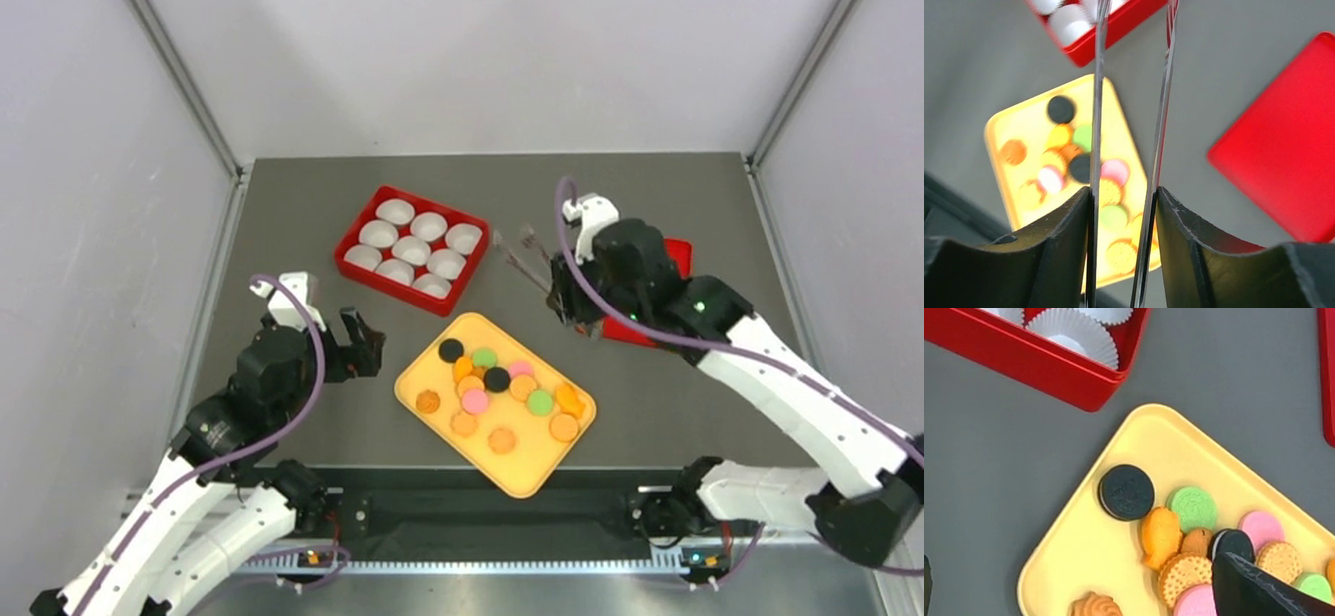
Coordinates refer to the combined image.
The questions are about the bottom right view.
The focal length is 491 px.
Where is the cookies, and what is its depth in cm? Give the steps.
Pixel: (1199, 565)
Opposite edges: (1158, 592), (1208, 559)
Apparent size = √((1208 - 1158)² + (592 - 559)²) = 60 px
Actual size ≈ 4.7 cm
Depth = focal length · actual size / apparent size = 491 · 4.7 / 60 = 38.5 cm
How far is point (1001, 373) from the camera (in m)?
0.400
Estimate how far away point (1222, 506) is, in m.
0.428
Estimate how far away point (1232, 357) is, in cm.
47.6
